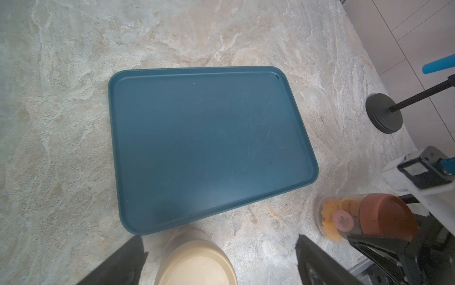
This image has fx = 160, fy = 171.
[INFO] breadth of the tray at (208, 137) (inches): 10.6
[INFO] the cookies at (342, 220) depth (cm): 27.5
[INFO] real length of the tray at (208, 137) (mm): 379
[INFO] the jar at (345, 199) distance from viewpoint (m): 0.285
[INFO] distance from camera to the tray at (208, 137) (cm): 29.5
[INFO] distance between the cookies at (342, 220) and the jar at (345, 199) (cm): 3.5
